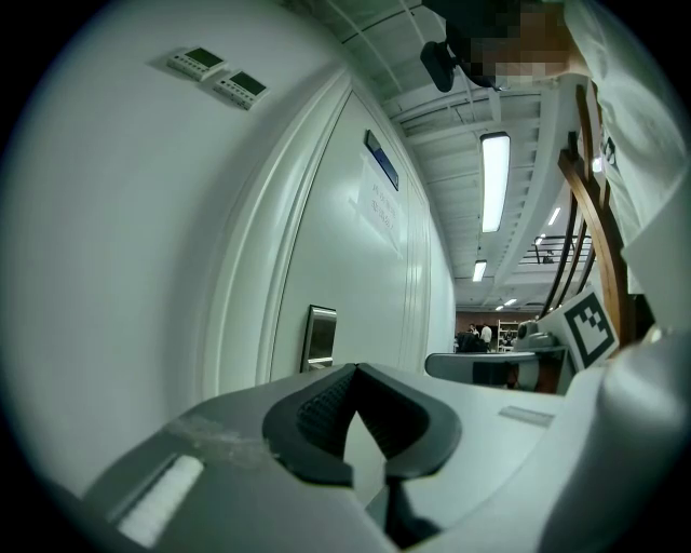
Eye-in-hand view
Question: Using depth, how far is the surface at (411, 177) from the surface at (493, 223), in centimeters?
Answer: 117.3cm

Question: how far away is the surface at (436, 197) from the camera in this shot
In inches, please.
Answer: 58.3in

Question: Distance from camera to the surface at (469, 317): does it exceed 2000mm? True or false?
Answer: True

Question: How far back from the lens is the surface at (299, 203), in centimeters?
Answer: 27.6cm

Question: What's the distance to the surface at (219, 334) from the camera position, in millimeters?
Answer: 155mm

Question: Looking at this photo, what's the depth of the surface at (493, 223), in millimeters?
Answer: 1287mm

